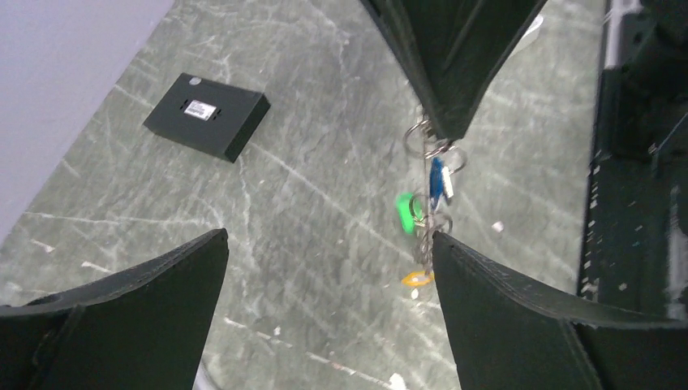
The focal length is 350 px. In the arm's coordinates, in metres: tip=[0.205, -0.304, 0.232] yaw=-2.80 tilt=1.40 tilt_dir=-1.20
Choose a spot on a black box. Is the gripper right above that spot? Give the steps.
Black box: at (206, 115)
Where the gripper would land: (384, 324)
Offset right in the image ≈ -0.224 m
Offset up in the image ≈ 0.269 m
Image right, in the arm's axes = (cos(yaw), sin(yaw)) = (cos(-2.80), sin(-2.80)) = (-0.942, -0.335)
Image up, in the arm's axes = (-sin(yaw), cos(yaw)) = (0.335, -0.942)
Move = offset right × image right + offset up × image up = -0.224 × (-0.942, -0.335) + 0.269 × (0.335, -0.942) = (0.301, -0.178) m
New position = tip + move = (0.205, -0.304) + (0.301, -0.178) = (0.506, -0.482) m
Length of the move = √(0.301² + (-0.178)²) = 0.350 m
Lined up (within 0.02 m)? 0.350 ≥ 0.02, so no
